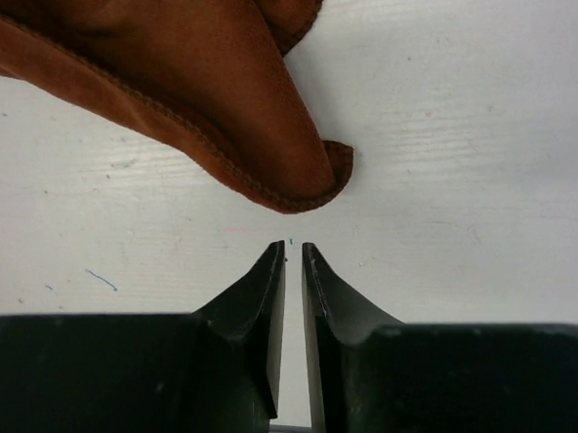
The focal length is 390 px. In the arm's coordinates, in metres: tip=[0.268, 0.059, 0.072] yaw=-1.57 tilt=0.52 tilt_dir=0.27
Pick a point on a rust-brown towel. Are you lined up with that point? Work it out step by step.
Rust-brown towel: at (169, 50)
Spot straight below the gripper: (303, 216)
Gap right in the image ≈ -0.067 m
Gap up in the image ≈ 0.073 m
Image right, in the arm's axes = (cos(yaw), sin(yaw)) = (cos(-1.57), sin(-1.57)) = (0.001, -1.000)
Image up, in the arm's axes = (-sin(yaw), cos(yaw)) = (1.000, 0.001)
Move = gap right · image right + gap up · image up = -0.067 · (0.001, -1.000) + 0.073 · (1.000, 0.001) = (0.073, 0.067) m
Goal = tip + move = (0.268, 0.059) + (0.073, 0.067) = (0.341, 0.126) m
Length of the move = √(0.073² + 0.067²) = 0.099 m
Lined up (within 0.02 m)? 0.099 ≥ 0.02, so no
